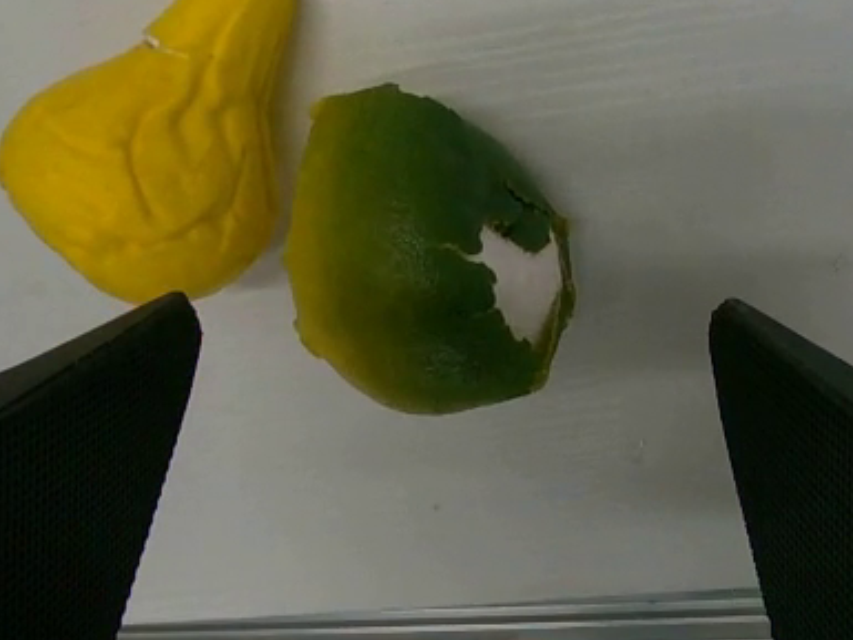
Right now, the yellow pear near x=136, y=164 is 0.085 meters from the gripper tips.
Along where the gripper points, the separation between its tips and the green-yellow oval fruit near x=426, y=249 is 0.027 meters.
